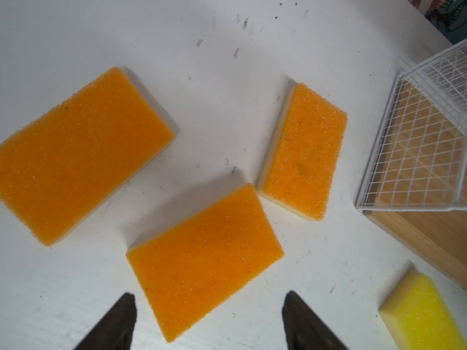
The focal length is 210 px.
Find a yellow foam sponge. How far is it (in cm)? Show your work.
Location: (421, 325)
Edges: (396, 345), (451, 314)
Span in pixels = √((451 − 396)² + (345 − 314)²) = 63 px
Real span ≈ 7.3 cm
Depth = focal length × real span / span in pixels = 210 × 7.3 / 63 = 24.3 cm
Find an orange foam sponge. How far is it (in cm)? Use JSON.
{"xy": [61, 164], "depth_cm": 14.5}
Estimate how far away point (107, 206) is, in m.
0.17
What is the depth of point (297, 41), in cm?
24.7
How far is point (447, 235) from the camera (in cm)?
26.1
